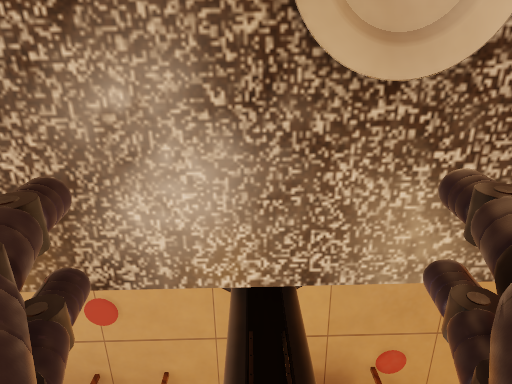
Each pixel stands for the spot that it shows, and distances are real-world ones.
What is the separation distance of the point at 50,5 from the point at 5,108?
0.373ft

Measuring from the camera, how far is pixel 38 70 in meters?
0.333

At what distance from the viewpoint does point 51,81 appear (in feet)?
1.105

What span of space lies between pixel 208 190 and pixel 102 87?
150mm

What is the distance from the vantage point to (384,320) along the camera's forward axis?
1857 mm

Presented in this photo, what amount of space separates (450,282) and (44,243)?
15.9 centimetres

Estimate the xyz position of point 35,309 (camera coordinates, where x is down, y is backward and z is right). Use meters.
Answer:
(0.044, -0.128, -0.083)

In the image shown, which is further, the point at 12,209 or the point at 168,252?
the point at 168,252

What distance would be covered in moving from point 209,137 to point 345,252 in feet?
0.695

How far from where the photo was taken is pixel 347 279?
1.389ft

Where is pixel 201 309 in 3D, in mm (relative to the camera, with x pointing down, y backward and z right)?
(630, -1809, -292)

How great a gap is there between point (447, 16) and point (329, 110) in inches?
5.30

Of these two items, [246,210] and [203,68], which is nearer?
[203,68]

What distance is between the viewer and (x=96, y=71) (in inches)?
13.16

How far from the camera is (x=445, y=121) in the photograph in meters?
0.358

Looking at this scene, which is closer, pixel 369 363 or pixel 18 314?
pixel 18 314

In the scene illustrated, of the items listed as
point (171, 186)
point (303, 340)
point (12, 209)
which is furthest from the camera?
point (303, 340)

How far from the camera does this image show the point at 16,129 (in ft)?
1.156

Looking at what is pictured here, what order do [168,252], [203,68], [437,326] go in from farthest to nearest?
[437,326] > [168,252] > [203,68]

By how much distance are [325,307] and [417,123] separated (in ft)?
5.352

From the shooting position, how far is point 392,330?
1.882 meters

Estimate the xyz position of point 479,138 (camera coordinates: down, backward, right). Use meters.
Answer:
(-0.058, -0.365, 0.241)

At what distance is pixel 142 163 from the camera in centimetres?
36.7
